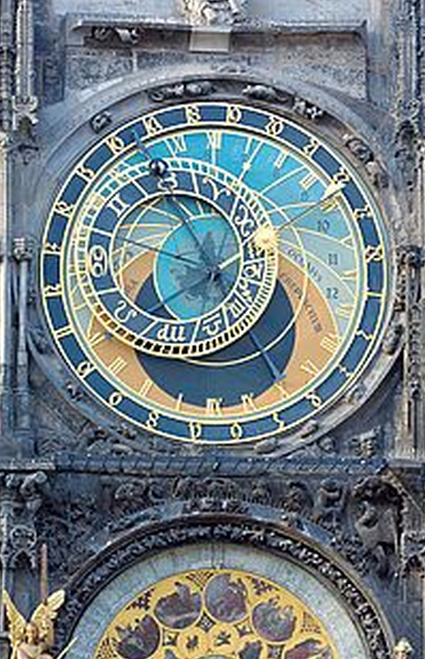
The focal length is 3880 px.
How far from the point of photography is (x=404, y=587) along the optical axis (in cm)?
1726

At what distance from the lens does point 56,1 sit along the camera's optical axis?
1815 cm

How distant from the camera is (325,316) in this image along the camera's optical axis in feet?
58.2

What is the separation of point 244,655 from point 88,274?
1.89m

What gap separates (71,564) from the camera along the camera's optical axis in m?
17.2

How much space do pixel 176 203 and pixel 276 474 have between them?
141 centimetres

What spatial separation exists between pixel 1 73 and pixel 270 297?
1604mm

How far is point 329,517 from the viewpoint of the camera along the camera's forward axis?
1731 centimetres

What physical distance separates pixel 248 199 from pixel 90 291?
86cm

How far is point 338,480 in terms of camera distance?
56.7 ft

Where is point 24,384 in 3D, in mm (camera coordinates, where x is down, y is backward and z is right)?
(248, -17371, -840)

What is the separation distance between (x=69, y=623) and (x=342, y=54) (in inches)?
120

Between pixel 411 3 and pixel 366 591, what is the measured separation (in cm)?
284

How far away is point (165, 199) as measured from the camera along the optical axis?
17797mm

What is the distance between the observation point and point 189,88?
18.0 metres

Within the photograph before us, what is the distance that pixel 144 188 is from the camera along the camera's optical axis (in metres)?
17.8

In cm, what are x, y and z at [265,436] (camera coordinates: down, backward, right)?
(48, -1754, 24)

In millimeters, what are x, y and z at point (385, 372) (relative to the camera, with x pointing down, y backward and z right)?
(194, -17603, 785)
